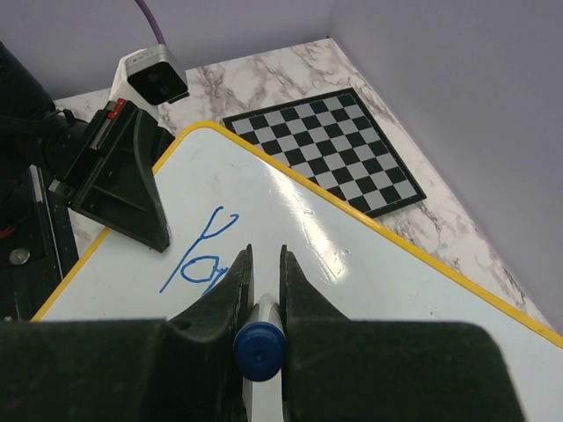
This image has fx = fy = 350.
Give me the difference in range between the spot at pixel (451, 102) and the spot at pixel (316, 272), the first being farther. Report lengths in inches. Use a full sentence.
Compared with the spot at pixel (316, 272), the spot at pixel (451, 102) is farther from the lens by 17 inches.
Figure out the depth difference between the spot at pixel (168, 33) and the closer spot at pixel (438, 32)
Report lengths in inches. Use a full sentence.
How much farther the spot at pixel (168, 33) is than the spot at pixel (438, 32) from the camera: 5 inches.
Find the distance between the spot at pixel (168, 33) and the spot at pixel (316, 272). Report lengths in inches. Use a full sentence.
Taking depth into account, the spot at pixel (168, 33) and the spot at pixel (316, 272) are 29 inches apart.
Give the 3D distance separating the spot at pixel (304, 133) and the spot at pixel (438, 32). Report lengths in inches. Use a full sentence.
The Euclidean distance from the spot at pixel (304, 133) to the spot at pixel (438, 32) measures 12 inches.
